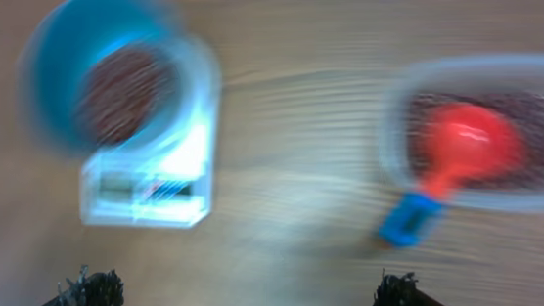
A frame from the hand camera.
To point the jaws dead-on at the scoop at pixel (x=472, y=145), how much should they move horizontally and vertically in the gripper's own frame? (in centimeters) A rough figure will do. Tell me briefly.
Move the gripper 20 centimeters right and 2 centimeters down.
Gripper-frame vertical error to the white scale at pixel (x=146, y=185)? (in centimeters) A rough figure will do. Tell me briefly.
Move the gripper 10 centimeters down.
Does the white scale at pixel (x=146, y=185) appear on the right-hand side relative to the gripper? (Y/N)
N
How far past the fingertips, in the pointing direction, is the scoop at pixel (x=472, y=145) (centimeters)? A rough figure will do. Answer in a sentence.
The along-axis distance from the fingertips to the scoop at pixel (x=472, y=145) works out to 20 centimeters.
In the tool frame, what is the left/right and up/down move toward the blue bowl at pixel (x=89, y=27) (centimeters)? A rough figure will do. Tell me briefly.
It's 18 centimeters left and 7 centimeters up.
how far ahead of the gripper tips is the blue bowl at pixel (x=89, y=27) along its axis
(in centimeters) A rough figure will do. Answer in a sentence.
The forward offset of the blue bowl at pixel (x=89, y=27) from the gripper's fingertips along the approach axis is 31 centimeters.
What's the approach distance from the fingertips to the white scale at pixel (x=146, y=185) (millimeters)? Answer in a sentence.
Depth-wise, along the approach, the white scale at pixel (x=146, y=185) lies in front of the fingers by 261 millimeters.
